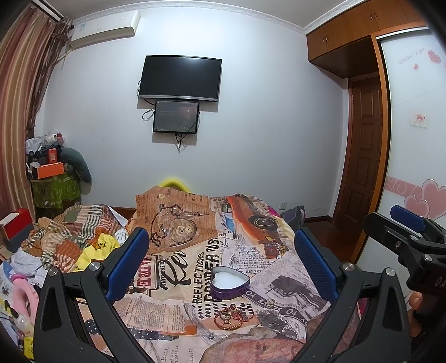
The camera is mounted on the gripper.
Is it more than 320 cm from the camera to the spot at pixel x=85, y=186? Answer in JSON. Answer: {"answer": false}
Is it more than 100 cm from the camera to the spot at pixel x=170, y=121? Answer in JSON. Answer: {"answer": true}
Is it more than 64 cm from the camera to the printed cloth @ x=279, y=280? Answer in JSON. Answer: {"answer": false}
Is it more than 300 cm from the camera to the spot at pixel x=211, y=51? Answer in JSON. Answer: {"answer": false}
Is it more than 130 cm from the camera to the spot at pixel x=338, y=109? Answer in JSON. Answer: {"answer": true}
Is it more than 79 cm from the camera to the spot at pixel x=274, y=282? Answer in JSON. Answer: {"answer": false}
